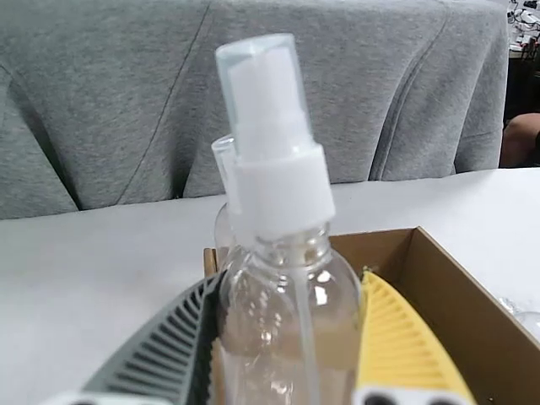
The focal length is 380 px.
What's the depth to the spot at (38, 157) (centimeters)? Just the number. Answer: 37.0
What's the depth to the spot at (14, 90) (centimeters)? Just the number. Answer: 34.0
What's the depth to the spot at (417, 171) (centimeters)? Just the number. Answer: 46.6
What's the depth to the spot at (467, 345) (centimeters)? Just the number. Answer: 23.7
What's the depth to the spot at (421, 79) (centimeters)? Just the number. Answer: 41.6
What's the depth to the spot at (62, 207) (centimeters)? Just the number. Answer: 40.3
